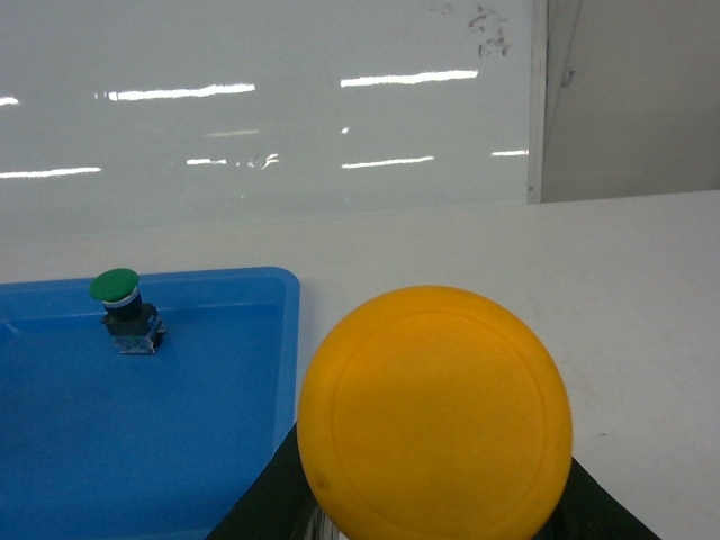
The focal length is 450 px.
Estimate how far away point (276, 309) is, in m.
0.449
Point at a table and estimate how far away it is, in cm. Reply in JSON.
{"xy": [630, 282], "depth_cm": 48.4}
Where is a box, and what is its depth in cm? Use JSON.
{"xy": [68, 451], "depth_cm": 34.1}
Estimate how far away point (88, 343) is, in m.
0.422
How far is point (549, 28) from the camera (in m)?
0.562
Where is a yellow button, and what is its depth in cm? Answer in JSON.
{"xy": [435, 411], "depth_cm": 6.5}
